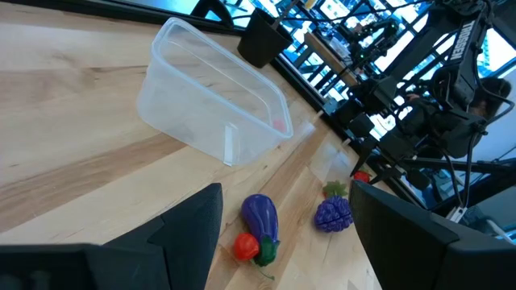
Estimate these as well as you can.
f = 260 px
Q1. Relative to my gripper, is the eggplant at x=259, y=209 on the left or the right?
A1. Left.

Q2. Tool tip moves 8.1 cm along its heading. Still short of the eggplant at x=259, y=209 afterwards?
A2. Yes.

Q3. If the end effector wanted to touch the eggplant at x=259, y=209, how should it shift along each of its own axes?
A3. Left: 1.2 cm; down: 10.2 cm; forward: 14.4 cm.

